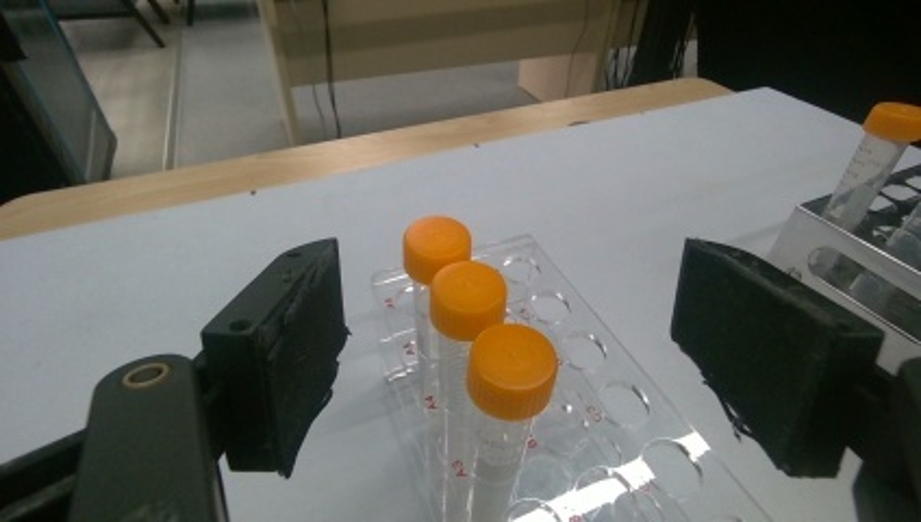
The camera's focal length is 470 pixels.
**Question:** Do you know how wide the orange cap seen at x=513, y=353 is?
**Answer:** 1.9 cm.

**Question:** Camera distance of the orange cap seen at x=513, y=353?
**Answer:** 11.0 cm.

